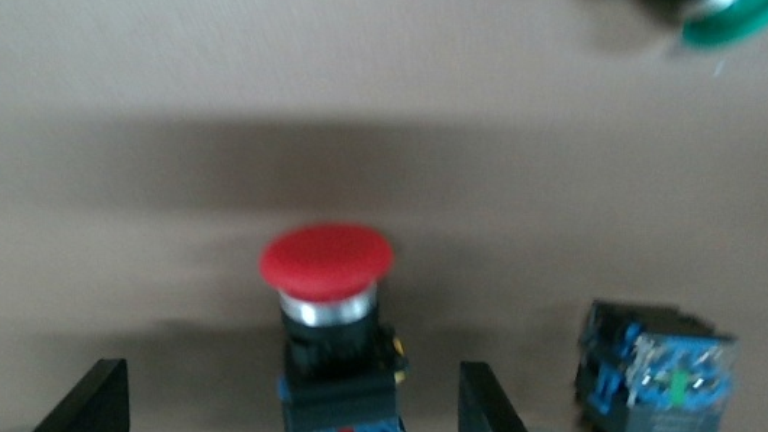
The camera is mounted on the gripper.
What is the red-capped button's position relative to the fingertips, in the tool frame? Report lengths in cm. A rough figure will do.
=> Travel 1 cm right, 3 cm up and 1 cm back.
